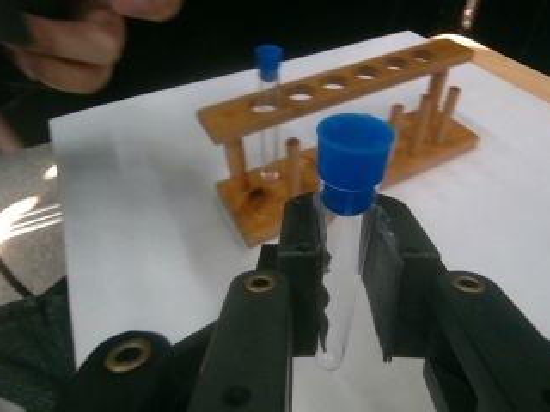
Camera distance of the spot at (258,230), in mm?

276

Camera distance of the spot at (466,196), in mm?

304

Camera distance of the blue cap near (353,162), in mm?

63

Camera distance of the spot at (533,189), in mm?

303

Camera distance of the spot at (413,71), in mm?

289

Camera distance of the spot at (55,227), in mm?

1236

